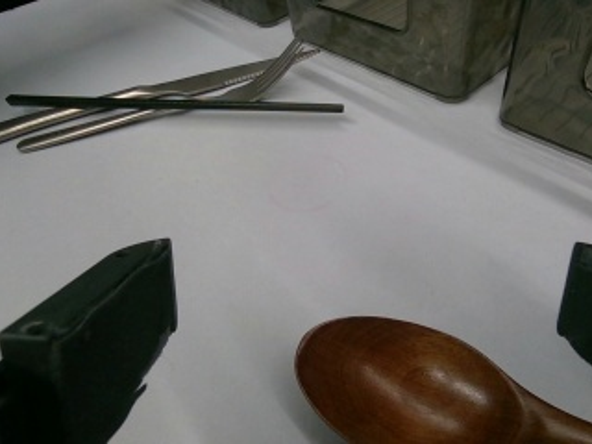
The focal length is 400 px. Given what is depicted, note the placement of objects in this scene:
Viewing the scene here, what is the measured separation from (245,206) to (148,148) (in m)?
0.09

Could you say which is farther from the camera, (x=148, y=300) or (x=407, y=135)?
(x=407, y=135)

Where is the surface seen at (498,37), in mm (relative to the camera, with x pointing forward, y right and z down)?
(206, 108, -98)

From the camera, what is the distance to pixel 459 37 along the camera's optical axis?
0.628ft

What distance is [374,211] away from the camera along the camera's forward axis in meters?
0.18

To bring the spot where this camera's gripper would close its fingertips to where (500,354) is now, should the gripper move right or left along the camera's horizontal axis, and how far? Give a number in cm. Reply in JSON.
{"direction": "right", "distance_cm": 4.9}

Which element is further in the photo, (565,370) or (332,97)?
(332,97)

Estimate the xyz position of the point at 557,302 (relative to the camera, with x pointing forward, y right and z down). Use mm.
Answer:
(132, 91, 28)

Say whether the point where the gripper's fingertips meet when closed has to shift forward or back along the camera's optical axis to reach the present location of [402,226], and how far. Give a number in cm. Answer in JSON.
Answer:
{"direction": "forward", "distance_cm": 5.6}

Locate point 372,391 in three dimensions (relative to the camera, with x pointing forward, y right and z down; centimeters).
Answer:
(11.1, 2.2, 4.7)

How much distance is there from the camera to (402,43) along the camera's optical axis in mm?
217

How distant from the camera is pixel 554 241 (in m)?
0.15

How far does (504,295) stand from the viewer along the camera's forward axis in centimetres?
13.8

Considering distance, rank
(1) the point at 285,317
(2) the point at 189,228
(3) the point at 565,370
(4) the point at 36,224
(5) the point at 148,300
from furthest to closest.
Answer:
(4) the point at 36,224
(2) the point at 189,228
(1) the point at 285,317
(3) the point at 565,370
(5) the point at 148,300

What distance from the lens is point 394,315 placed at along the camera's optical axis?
143mm

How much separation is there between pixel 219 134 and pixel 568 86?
0.581ft

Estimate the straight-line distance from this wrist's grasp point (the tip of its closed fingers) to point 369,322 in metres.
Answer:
0.03

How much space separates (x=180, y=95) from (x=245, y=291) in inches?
6.55

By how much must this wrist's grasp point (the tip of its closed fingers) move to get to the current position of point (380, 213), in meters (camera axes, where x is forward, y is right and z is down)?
(0.063, 0.020, -0.010)

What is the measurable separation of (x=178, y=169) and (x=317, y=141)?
77 mm

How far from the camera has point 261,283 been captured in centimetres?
16.4

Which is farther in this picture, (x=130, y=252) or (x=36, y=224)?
(x=36, y=224)

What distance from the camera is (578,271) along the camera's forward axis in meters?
0.07

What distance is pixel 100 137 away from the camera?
26.1 centimetres

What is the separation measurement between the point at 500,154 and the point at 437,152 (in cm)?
2.9

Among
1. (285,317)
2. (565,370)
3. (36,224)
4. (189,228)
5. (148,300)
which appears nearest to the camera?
(148,300)

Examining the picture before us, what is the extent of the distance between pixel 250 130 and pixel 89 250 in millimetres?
104
